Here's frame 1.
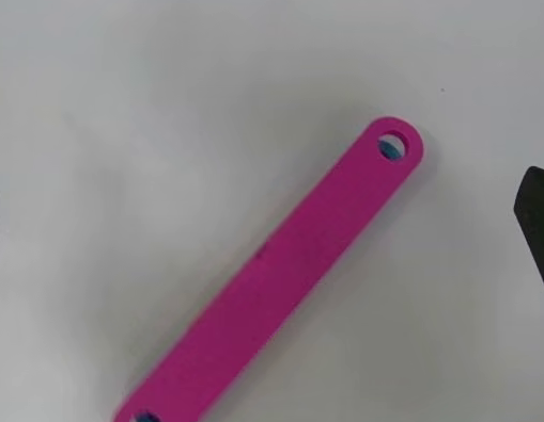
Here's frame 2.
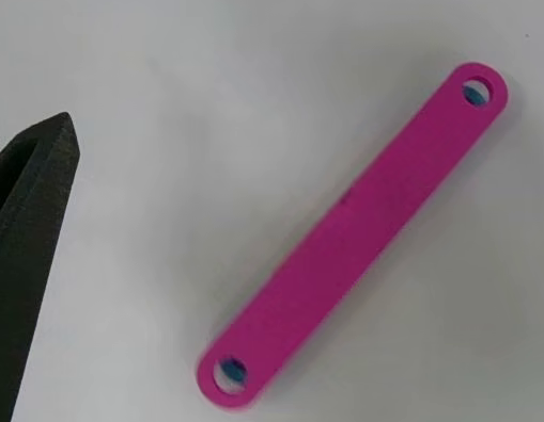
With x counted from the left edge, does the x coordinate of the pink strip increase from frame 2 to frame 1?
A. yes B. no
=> B
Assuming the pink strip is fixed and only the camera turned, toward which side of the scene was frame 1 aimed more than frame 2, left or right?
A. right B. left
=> A
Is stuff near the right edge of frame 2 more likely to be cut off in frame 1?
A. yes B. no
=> B
